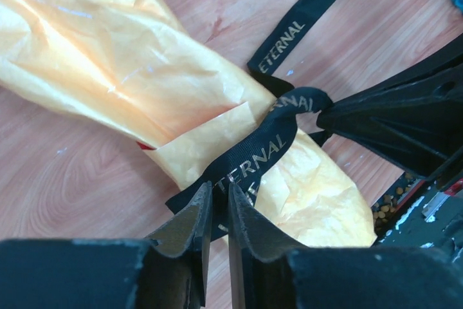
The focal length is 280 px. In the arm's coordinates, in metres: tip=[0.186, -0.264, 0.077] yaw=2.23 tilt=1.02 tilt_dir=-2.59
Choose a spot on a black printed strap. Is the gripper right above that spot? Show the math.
Black printed strap: at (241, 165)
Where the gripper would land: (204, 189)
Gap right in the image: about 0.011 m
Gap up in the image: about 0.013 m
Image right, in the arm's axes = (cos(yaw), sin(yaw)) = (cos(2.23), sin(2.23)) = (-0.612, 0.790)
Image up, in the arm's axes = (-sin(yaw), cos(yaw)) = (-0.790, -0.612)
Move = gap right * image right + gap up * image up = 0.011 * (-0.612, 0.790) + 0.013 * (-0.790, -0.612) = (-0.017, 0.001) m
New position = tip + move = (0.186, -0.264) + (-0.017, 0.001) = (0.169, -0.263) m
Distance to move = sqrt((-0.017)^2 + 0.001^2) = 0.017 m
Lined up (within 0.02 m)? 0.017 < 0.02, so yes
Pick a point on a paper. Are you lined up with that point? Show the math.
Paper: at (99, 58)
Where the gripper would land: (204, 189)
Gap right in the image: about -0.067 m
Gap up in the image: about 0.070 m
Image right, in the arm's axes = (cos(yaw), sin(yaw)) = (cos(2.23), sin(2.23)) = (-0.612, 0.790)
Image up, in the arm's axes = (-sin(yaw), cos(yaw)) = (-0.790, -0.612)
Move = gap right * image right + gap up * image up = -0.067 * (-0.612, 0.790) + 0.070 * (-0.790, -0.612) = (-0.014, -0.096) m
New position = tip + move = (0.186, -0.264) + (-0.014, -0.096) = (0.172, -0.360) m
Distance to move = sqrt((-0.014)^2 + (-0.096)^2) = 0.097 m
Lined up (within 0.02 m)? 0.097 >= 0.02, so no
